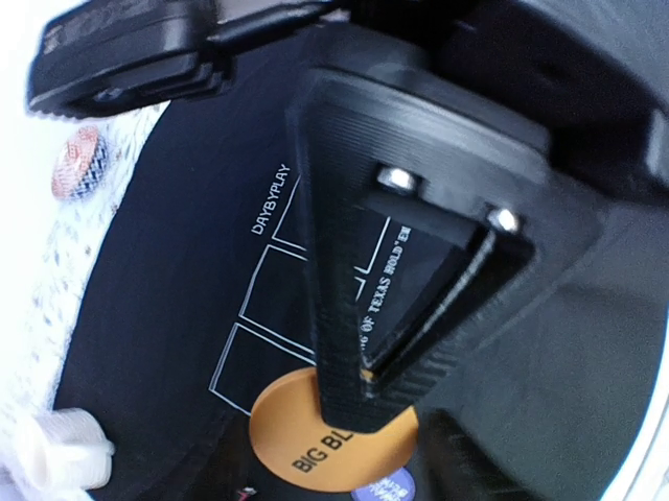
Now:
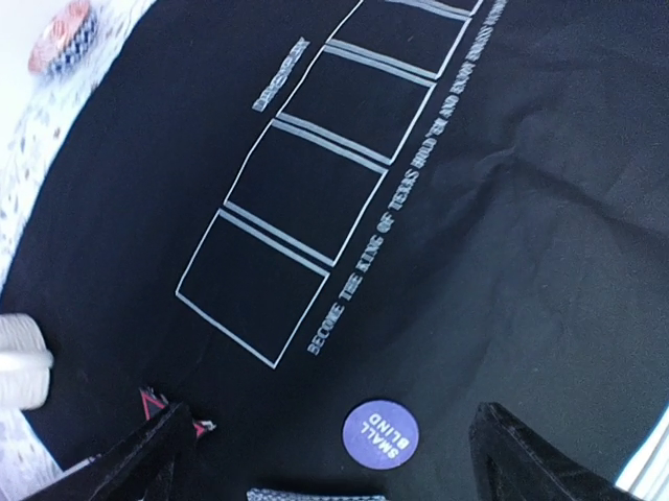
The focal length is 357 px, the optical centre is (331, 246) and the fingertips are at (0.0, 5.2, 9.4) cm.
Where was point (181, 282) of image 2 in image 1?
[214, 380]
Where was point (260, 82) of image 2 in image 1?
[255, 208]
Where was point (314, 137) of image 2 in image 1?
[303, 259]
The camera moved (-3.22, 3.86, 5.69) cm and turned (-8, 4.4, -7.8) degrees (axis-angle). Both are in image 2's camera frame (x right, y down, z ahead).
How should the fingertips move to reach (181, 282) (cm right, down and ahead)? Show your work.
Same point in image 1: (214, 380)
Lens distortion: too large to triangulate
Depth by eye: about 24.7 cm
Right of the camera: about -11.1 cm
Down from the camera: about 2.7 cm
Offset = (right, down, depth) - fingertips = (-11.1, 2.7, 24.7) - (0.0, 5.2, 9.4) = (-11.1, -2.5, 15.3) cm
Would the fingertips close on that exact spot? no
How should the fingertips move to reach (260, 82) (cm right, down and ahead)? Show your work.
Same point in image 1: (255, 208)
Lens distortion: too large to triangulate
Depth by eye: about 26.3 cm
Right of the camera: about -5.7 cm
Down from the camera: about -13.1 cm
Offset = (right, down, depth) - fingertips = (-5.7, -13.1, 26.3) - (0.0, 5.2, 9.4) = (-5.7, -18.3, 16.9) cm
Would the fingertips close on that exact spot? no
